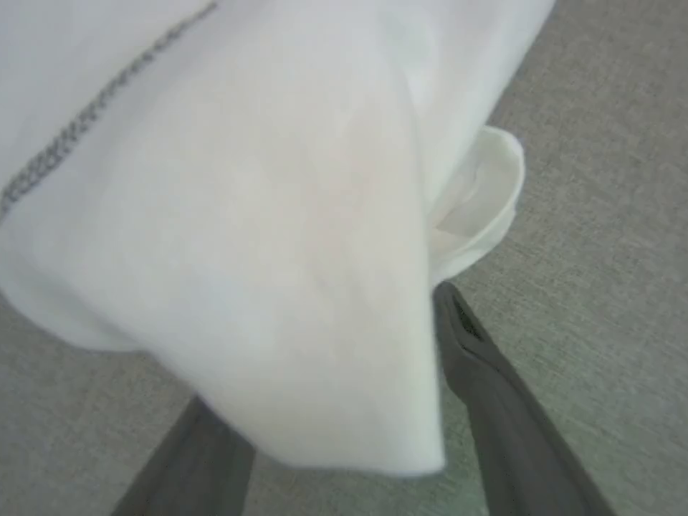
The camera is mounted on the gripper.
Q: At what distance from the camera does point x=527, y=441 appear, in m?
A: 0.061
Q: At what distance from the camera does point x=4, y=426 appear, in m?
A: 0.104
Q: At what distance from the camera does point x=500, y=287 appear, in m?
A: 0.096
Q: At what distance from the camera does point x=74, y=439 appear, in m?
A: 0.102
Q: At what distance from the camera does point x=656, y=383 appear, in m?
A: 0.092
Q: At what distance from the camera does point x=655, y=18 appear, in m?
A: 0.101
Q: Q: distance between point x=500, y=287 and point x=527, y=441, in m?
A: 0.044
